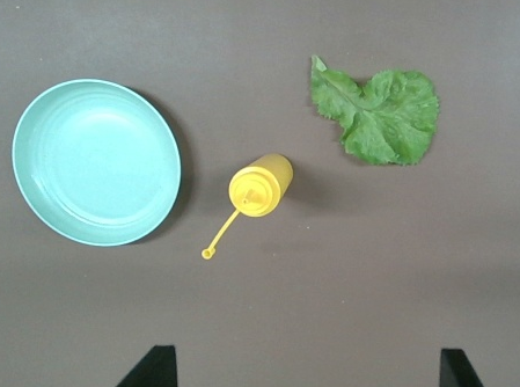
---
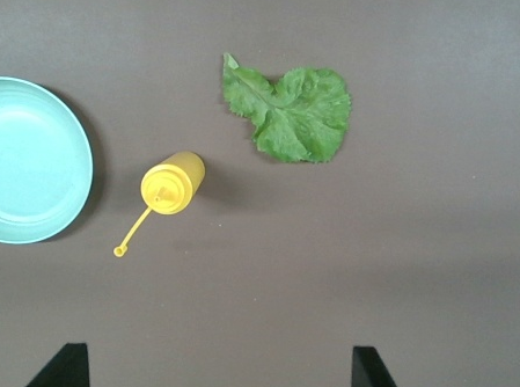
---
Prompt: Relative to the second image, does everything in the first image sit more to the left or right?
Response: right

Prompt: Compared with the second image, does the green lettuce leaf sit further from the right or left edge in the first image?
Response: left

